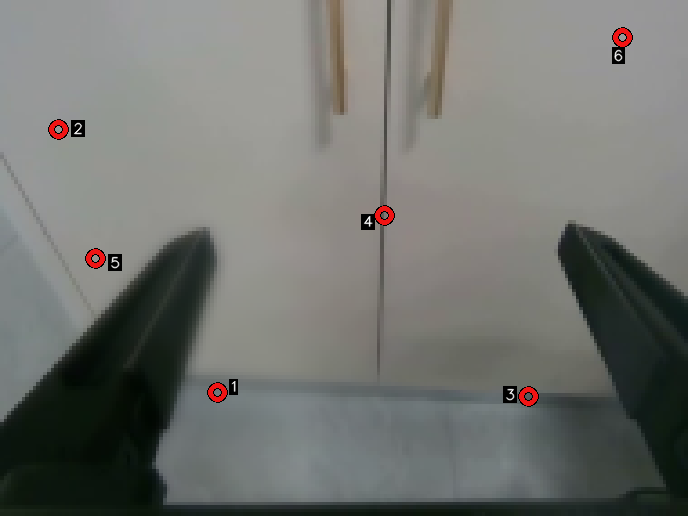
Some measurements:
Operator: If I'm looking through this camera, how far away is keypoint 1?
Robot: 82.0 cm
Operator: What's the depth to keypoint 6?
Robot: 35.5 cm
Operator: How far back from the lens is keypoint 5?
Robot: 54.4 cm
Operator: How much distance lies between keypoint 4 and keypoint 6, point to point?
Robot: 25.0 cm
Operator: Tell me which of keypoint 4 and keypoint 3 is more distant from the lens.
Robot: Keypoint 3
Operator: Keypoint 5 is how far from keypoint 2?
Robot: 16.3 cm
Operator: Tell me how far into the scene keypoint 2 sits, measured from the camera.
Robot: 43.6 cm
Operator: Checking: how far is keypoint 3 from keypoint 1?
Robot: 53.6 cm
